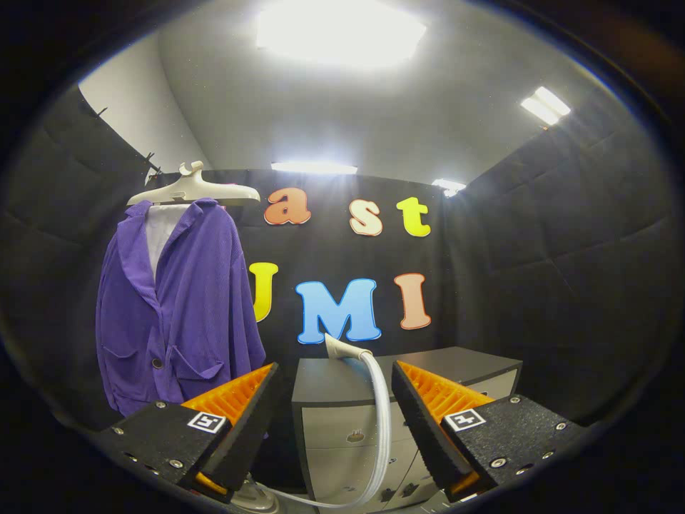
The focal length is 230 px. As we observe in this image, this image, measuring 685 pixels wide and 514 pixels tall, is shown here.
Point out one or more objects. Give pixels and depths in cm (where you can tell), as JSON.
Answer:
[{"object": "pale hanger", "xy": [193, 188]}, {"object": "purple jacket", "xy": [180, 313], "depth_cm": 32.5}, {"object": "grey cabinet", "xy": [335, 427], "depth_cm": 30.0}]

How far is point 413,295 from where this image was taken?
105.4 centimetres

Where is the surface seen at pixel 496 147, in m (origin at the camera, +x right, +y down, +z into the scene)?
(2.022, -1.672, 2.256)

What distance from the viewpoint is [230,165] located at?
9.414 feet

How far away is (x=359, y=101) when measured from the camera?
6.149 ft

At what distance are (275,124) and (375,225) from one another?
6.801 ft

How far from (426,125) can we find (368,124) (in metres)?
0.663

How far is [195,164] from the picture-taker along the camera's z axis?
1.552ft

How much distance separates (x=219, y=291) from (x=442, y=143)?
119.14 inches

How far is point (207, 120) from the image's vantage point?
75.01 inches

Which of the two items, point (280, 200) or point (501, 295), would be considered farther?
point (280, 200)

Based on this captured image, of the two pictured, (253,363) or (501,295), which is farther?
(501,295)

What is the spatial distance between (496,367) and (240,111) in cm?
296.1

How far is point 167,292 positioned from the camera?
0.343 m

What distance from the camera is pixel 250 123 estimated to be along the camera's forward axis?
83.39 inches

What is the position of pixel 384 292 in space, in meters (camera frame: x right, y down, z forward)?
(0.191, 0.183, 1.042)

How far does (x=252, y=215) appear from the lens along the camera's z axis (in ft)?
3.556

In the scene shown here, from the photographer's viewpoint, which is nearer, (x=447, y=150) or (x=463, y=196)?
(x=463, y=196)
